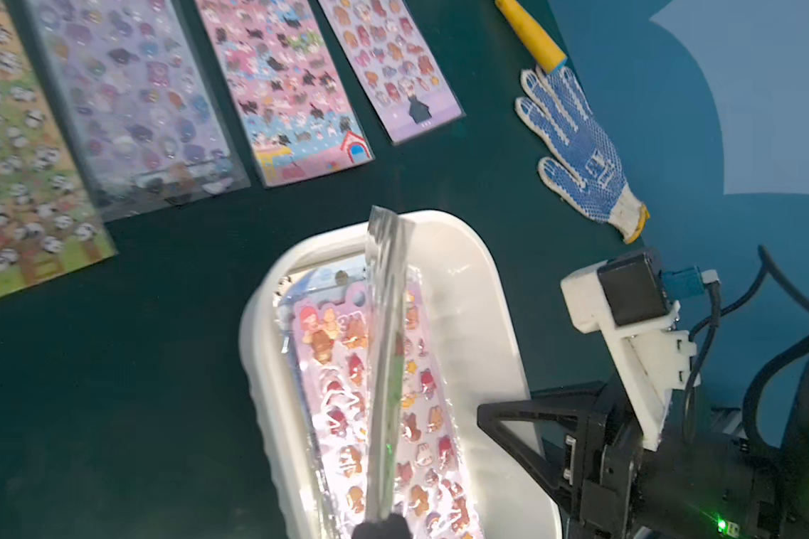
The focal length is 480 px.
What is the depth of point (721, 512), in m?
0.228
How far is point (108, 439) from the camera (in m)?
0.263
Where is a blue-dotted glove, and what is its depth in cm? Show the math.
Location: (583, 175)
Edge pixels: (526, 70), (611, 224)
Size in pixels = √((611 - 526)² + (224 - 70)²) = 176 px
Real size ≈ 19.0 cm
Distance = focal length × real size / size in pixels = 480 × 19.0 / 176 = 51.8 cm
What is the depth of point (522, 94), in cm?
52.6
